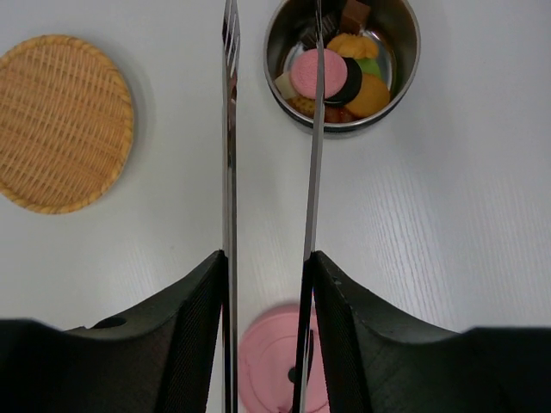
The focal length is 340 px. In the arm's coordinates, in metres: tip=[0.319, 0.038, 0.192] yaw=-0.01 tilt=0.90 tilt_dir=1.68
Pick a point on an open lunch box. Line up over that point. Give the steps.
Open lunch box: pixel (405, 39)
Going straight down, the gripper lands at: (296, 234)
Offset right in the image ~ 0.088 m
Offset up in the image ~ 0.157 m
Image right, in the arm's axes = (cos(yaw), sin(yaw)) = (cos(-0.01), sin(-0.01)) = (1.000, -0.010)
Image up, in the arm's axes = (-sin(yaw), cos(yaw)) = (0.010, 1.000)
Move = offset right * image right + offset up * image up = 0.088 * (1.000, -0.010) + 0.157 * (0.010, 1.000) = (0.090, 0.156) m
Target = tip + move = (0.319, 0.038) + (0.090, 0.156) = (0.409, 0.194) m
Distance to move = sqrt(0.090**2 + 0.156**2) = 0.180 m
Lined up to begin with (within 0.02 m)? 0.180 >= 0.02, so no
